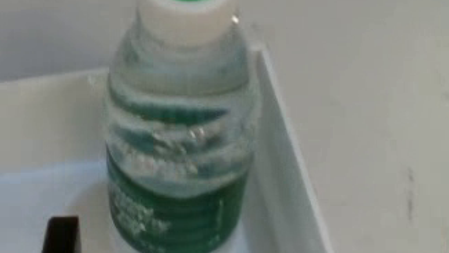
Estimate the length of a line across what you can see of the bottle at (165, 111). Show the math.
Real size ≈ 5.5 cm
Endpoints: (105, 111), (257, 111)
Apparent size = 257 - 105 = 152 px
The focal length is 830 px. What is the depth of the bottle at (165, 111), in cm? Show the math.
Depth = focal length × real size / apparent size = 830 × 5.5 / 152 = 30.0 cm
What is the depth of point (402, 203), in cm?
42.3
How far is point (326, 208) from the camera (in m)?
0.423
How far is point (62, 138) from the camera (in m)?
0.418
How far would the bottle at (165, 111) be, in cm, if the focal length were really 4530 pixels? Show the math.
Depth = focal length × real size / apparent size = 4530 × 5.5 / 152 = 163.9 cm
